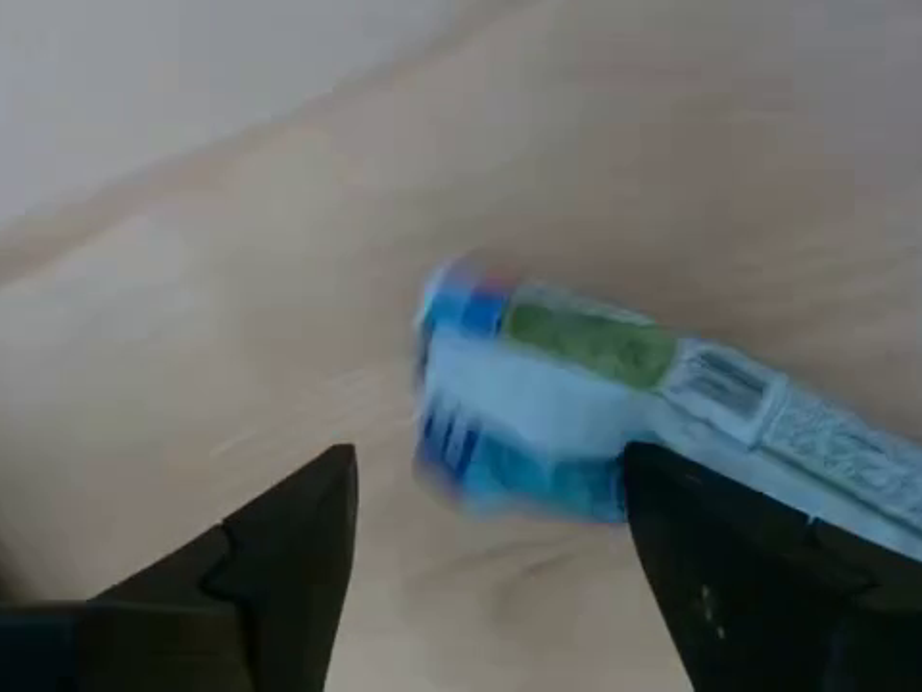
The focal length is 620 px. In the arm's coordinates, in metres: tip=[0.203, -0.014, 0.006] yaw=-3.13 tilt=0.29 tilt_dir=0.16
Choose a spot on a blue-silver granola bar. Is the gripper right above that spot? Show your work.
Blue-silver granola bar: at (559, 393)
Spot straight below the gripper: (491, 449)
Gap right in the picture ~ 0.011 m
Gap up in the picture ~ 0.013 m
Picture right, in the arm's axes = (cos(yaw), sin(yaw)) = (cos(-3.13), sin(-3.13)) = (-1.000, -0.012)
Picture up, in the arm's axes = (-sin(yaw), cos(yaw)) = (0.012, -1.000)
Move = gap right * picture right + gap up * picture up = 0.011 * (-1.000, -0.012) + 0.013 * (0.012, -1.000) = (-0.011, -0.013) m
New position = tip + move = (0.203, -0.014) + (-0.011, -0.013) = (0.192, -0.027) m
Distance to move = sqrt((-0.011)**2 + (-0.013)**2) = 0.017 m
Lined up (within 0.02 m)? 0.017 < 0.02, so yes
